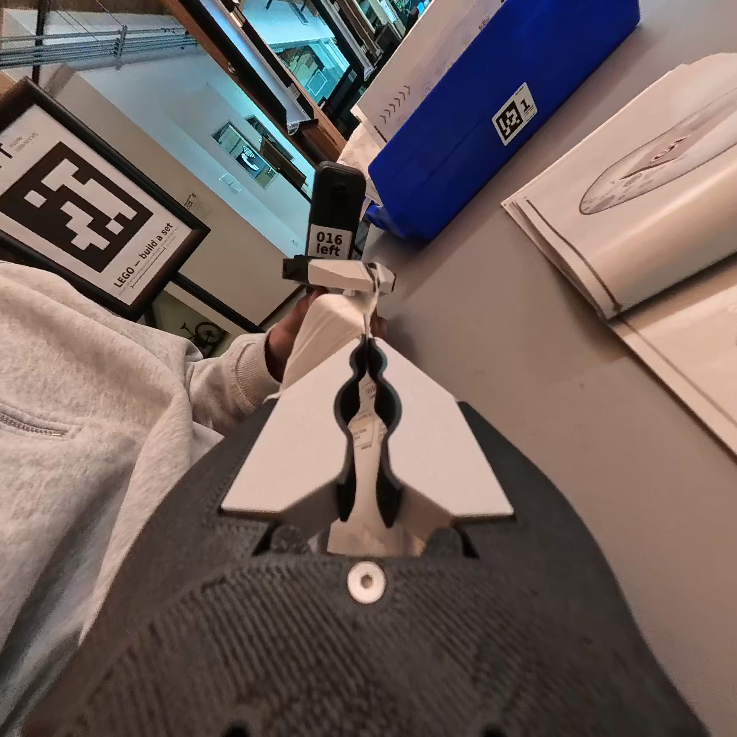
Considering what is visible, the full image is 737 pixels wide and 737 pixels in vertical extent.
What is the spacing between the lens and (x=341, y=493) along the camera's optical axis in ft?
0.232

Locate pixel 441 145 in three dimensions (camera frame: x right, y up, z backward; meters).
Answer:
(0.068, 0.209, -0.290)

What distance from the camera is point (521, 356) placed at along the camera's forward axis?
174 mm

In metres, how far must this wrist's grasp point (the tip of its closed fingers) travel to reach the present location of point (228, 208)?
4.290

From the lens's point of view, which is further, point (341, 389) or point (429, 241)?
point (429, 241)

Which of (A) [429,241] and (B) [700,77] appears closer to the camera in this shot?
(B) [700,77]

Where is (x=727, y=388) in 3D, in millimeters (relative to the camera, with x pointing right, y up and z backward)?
(119, -7, -102)

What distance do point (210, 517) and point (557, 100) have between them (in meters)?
0.431

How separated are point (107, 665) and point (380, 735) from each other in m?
0.040

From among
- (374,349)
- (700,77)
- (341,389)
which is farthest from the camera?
(700,77)

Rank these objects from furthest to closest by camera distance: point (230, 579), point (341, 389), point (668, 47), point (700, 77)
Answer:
point (668, 47) → point (700, 77) → point (341, 389) → point (230, 579)

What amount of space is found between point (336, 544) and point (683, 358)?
7.63 inches

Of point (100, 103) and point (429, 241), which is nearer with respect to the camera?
point (429, 241)

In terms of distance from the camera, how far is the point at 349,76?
5.305 ft

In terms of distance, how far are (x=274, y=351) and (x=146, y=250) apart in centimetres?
49.4

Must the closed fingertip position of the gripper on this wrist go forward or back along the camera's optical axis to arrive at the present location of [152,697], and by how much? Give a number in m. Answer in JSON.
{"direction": "back", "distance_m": 0.114}

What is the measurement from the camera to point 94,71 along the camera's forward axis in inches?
119.30

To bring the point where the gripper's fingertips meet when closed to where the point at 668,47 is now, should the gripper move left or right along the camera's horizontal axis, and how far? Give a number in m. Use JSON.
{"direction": "right", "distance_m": 0.228}

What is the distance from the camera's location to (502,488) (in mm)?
69

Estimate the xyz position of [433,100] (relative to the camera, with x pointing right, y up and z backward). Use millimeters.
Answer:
(57, 233, -269)

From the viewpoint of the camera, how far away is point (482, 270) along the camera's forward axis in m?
0.247

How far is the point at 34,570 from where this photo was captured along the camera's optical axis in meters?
0.170

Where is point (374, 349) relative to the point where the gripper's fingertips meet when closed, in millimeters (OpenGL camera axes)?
(2, -7, 30)

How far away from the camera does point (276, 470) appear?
73 millimetres

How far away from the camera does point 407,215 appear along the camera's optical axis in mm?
317

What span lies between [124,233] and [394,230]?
53.6cm

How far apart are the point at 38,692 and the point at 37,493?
0.106 metres
